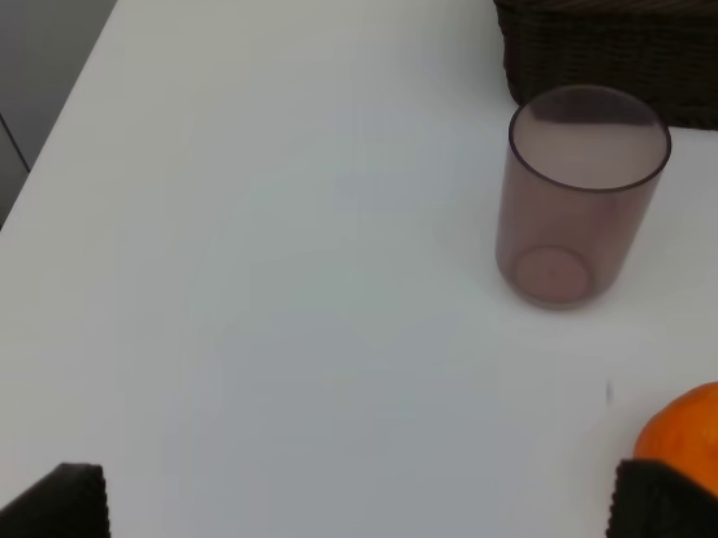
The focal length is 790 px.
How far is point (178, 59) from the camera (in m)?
0.535
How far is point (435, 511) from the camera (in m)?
0.358
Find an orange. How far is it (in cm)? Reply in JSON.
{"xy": [699, 425], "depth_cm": 32.2}
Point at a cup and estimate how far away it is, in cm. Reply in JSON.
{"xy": [580, 191], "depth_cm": 33.7}
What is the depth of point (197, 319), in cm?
41.8
